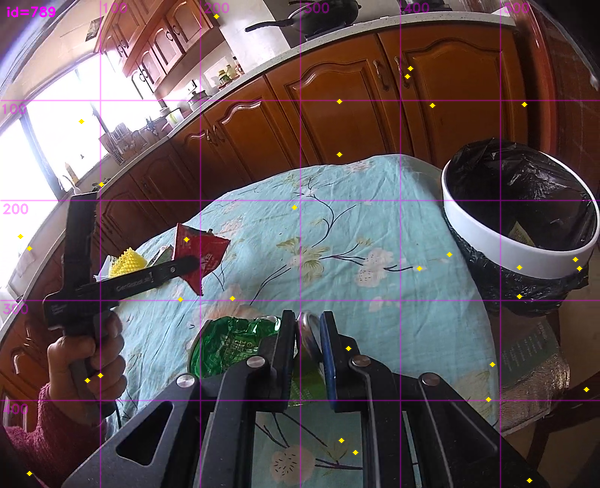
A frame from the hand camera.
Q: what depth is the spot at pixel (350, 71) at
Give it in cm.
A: 57.1
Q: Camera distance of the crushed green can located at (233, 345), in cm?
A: 12.7
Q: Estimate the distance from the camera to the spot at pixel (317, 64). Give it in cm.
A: 58.9
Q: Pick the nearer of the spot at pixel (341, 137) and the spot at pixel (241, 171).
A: spot at pixel (341, 137)
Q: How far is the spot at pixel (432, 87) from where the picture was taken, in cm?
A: 49.0
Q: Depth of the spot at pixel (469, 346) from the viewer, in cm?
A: 11.7
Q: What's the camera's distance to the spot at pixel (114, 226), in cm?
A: 102.1
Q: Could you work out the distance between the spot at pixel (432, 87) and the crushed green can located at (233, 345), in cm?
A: 81.8
